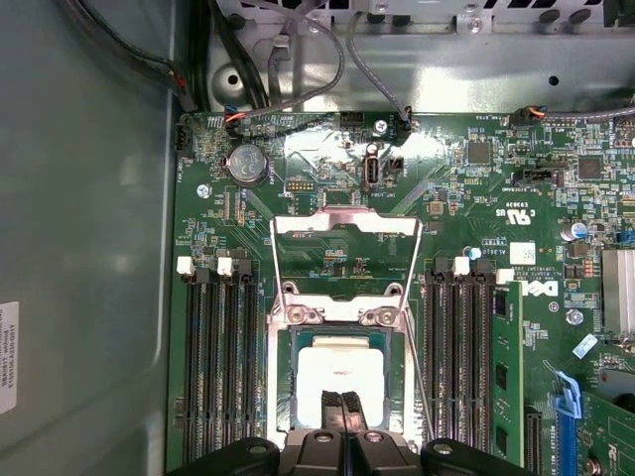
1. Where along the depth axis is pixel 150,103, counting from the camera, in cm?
I'd estimate 18.9 centimetres.
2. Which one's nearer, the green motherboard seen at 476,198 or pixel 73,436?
The nearer one is pixel 73,436.
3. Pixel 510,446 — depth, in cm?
Close to 17.6 centimetres.
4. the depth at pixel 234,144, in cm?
Maybe 21.3 centimetres.
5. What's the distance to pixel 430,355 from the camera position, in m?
Estimated at 0.199 metres.
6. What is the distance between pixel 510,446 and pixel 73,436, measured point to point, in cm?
I'd say 17.9 centimetres.
